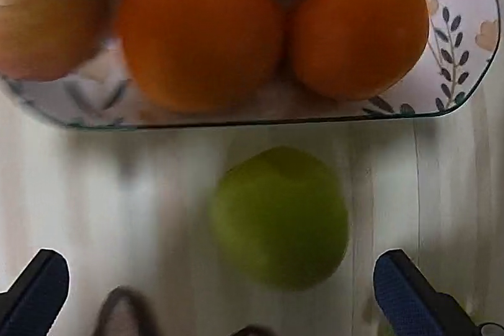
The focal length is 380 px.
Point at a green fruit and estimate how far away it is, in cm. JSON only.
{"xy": [277, 208], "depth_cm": 13.0}
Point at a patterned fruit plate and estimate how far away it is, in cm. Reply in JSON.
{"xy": [97, 97], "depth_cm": 15.7}
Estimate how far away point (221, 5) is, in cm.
12.0
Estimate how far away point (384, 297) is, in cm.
9.8
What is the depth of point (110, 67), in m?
0.165
